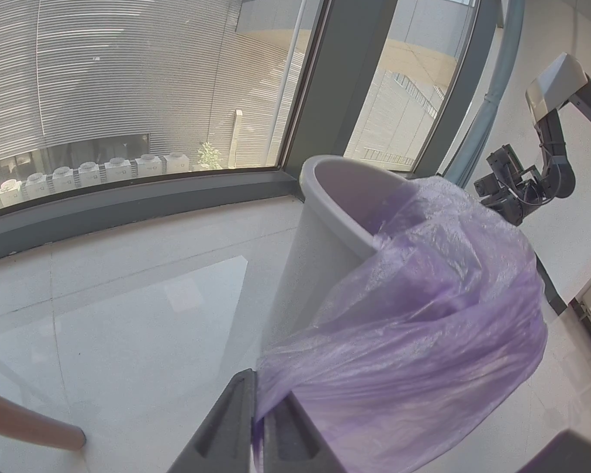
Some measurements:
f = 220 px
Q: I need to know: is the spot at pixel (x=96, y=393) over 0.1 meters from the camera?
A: yes
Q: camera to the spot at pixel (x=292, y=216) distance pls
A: about 0.587 meters
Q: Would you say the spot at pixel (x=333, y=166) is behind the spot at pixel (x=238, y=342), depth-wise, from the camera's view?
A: no
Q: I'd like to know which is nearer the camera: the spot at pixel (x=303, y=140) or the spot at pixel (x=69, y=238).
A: the spot at pixel (x=69, y=238)
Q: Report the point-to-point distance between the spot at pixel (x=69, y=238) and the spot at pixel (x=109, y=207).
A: about 0.098 meters
